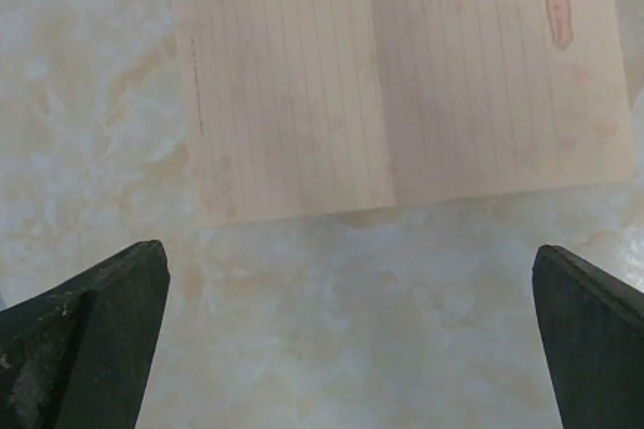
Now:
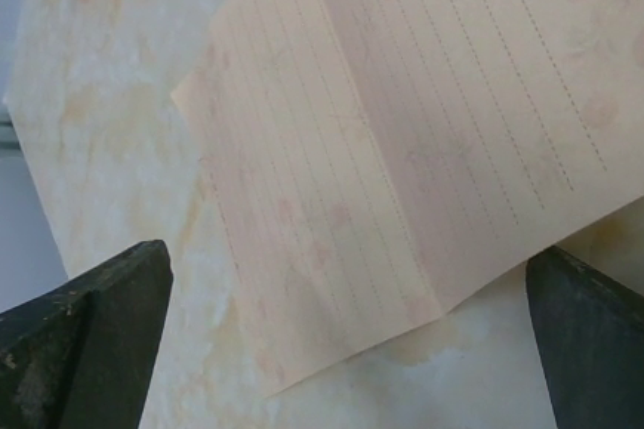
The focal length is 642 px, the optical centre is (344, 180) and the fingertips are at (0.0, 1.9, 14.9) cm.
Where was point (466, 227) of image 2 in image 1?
[449, 166]
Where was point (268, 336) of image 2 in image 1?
[225, 183]
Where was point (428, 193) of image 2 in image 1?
[424, 137]
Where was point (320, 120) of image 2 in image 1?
[338, 53]
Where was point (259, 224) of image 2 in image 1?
[251, 102]
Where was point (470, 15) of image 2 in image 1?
[510, 61]
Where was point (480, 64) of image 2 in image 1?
[507, 88]
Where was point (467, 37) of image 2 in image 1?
[504, 71]
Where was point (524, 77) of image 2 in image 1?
[532, 107]
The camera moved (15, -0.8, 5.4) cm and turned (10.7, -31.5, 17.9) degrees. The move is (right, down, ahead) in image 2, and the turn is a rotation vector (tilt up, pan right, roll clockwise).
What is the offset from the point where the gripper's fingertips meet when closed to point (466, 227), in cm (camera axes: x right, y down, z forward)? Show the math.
Match in image 1: (449, 166)
Lens distortion: small
With the camera's turn undone = (449, 166) rotated by (-10.7, 31.5, -17.9) degrees = (903, 192)
Shift in x = 903 − 466 = 437 px
Pixels from centre = 903 − 344 = 559 px
Depth = (focal length × move right − pixels from centre × move ahead) ÷ shift = (642 × 15 − 559 × 5.4) ÷ 437 = (9630 − 3018.6) ÷ 437 = 6611.4 ÷ 437 = 15.1 cm
Right of the camera = (x − centre x) × depth ÷ focal length = (466 − 344) × 15.1 ÷ 642 = 2.9 cm
Down from the camera = (y − centre y) × depth ÷ focal length = (227 − 180) × 15.1 ÷ 642 = 1.1 cm
Offset = (right, down, depth) − fingertips = (2.9, 1.1, 15.1) − (0.0, 1.9, 14.9) = (2.9, -0.8, 0.2) cm
Between the fingers? maybe
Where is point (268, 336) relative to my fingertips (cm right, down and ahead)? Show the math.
Match in image 1: (225, 183)
Lens distortion: small
With the camera's turn undone = (225, 183) rotated by (-10.7, 31.5, -17.9) degrees = (615, 290)
Shift in x = 615 − 268 = 347 px
Pixels from centre = 615 − 344 = 271 px
Depth = (focal length × move right − pixels from centre × move ahead) ÷ shift = (642 × 15 − 271 × 5.4) ÷ 347 = (9630 − 1463.4) ÷ 347 = 8166.6 ÷ 347 = 23.5 cm
Right of the camera = (x − centre x) × depth ÷ focal length = (268 − 344) × 23.5 ÷ 642 = -2.8 cm
Down from the camera = (y − centre y) × depth ÷ focal length = (336 − 180) × 23.5 ÷ 642 = 5.7 cm
Offset = (right, down, depth) − fingertips = (-2.8, 5.7, 23.5) − (0.0, 1.9, 14.9) = (-2.8, 3.8, 8.6) cm
Between the fingers? no
